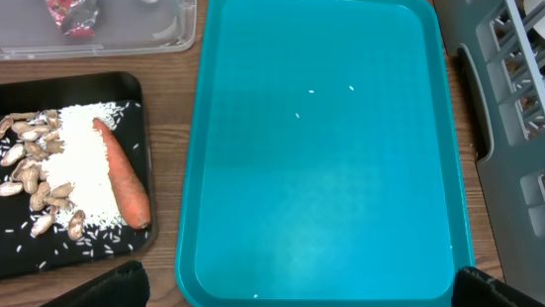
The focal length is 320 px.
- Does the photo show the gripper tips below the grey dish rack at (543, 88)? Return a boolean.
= True
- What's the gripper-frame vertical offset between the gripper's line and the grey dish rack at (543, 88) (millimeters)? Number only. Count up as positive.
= 3
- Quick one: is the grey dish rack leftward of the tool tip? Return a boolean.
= False
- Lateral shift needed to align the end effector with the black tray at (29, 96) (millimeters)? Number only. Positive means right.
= -278
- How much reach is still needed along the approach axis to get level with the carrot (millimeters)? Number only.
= 189
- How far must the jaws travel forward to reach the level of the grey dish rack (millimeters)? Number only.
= 239
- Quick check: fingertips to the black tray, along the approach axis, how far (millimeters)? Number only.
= 251
